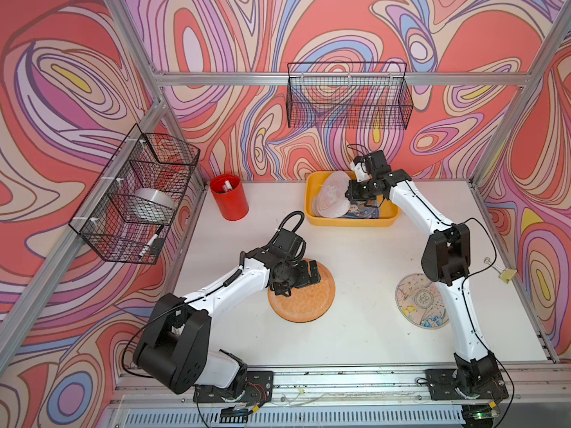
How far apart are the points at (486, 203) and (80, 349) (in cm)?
139.6
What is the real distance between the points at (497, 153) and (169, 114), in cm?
121.6
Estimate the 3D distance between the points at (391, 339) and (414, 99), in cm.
78.6
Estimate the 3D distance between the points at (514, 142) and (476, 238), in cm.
60.3
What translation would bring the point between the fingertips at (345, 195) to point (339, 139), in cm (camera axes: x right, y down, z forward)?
-1.4, -22.4, 11.1
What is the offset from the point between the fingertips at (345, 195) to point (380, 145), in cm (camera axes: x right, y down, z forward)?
14.9, -20.6, 13.1
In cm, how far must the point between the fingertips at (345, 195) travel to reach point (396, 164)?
33.2
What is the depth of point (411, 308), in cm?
88.3
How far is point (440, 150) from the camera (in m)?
1.160
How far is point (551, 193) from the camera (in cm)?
83.9
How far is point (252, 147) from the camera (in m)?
1.136
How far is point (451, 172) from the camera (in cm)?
124.9
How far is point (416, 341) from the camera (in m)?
0.833
